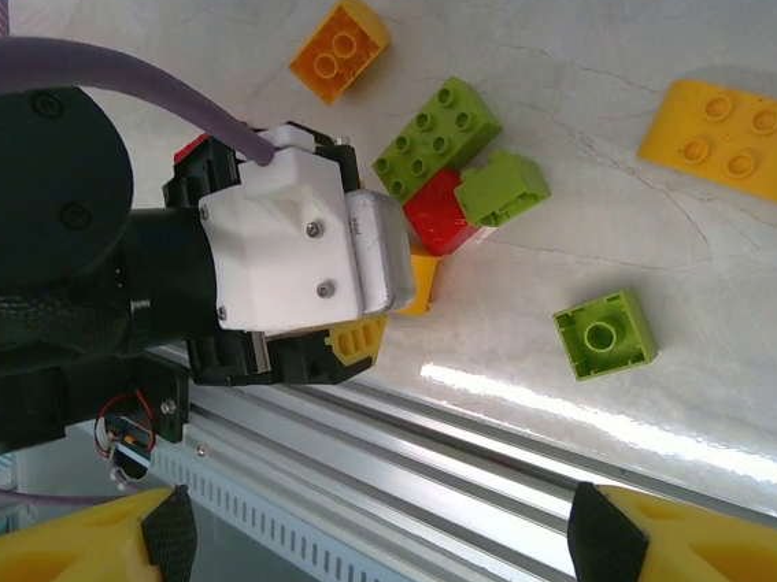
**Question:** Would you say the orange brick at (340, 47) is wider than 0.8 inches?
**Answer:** Yes

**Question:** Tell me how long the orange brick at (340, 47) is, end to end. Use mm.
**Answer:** 53 millimeters

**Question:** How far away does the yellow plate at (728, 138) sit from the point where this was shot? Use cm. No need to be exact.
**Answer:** 20 centimeters

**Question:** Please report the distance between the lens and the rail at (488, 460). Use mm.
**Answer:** 295 millimeters

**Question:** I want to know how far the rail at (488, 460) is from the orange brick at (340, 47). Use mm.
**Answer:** 240 millimeters

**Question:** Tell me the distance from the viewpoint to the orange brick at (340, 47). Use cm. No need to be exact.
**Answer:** 29 centimeters

